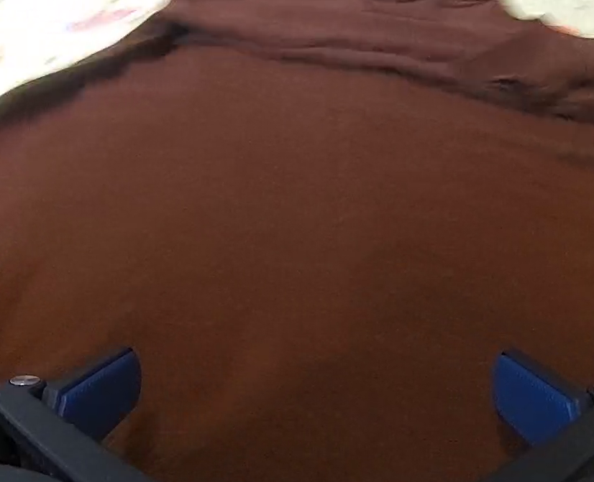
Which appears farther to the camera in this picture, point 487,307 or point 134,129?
point 134,129

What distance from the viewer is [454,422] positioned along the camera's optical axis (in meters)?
0.150

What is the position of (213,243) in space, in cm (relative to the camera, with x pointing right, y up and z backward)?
(-3.4, -0.1, -21.5)

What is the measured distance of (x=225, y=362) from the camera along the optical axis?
0.172 metres

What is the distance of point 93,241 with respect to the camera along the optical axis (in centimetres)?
21.8

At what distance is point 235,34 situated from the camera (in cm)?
37.8

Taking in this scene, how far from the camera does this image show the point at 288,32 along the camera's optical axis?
1.224 feet

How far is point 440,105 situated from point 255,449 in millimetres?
230

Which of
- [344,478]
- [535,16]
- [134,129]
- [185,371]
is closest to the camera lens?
[344,478]

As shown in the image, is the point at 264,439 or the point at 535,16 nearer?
the point at 264,439

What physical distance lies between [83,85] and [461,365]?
30.5 centimetres

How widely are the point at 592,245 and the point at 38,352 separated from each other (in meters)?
0.224

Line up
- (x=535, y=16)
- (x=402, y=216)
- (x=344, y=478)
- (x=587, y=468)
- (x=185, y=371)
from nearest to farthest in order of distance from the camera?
(x=587, y=468) < (x=344, y=478) < (x=185, y=371) < (x=402, y=216) < (x=535, y=16)

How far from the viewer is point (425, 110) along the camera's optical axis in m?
0.296

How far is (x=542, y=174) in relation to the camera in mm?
242

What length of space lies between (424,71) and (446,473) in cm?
26.3

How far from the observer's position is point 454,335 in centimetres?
17.5

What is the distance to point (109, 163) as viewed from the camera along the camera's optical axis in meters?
0.263

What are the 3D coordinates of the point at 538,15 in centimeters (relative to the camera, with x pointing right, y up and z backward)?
(23.6, 22.2, -45.4)

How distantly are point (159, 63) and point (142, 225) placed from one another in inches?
7.31

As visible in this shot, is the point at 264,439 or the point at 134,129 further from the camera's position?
the point at 134,129

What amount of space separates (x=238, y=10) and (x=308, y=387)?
0.335 meters

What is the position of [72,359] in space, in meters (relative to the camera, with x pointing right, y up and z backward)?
(-0.078, -0.041, -0.171)
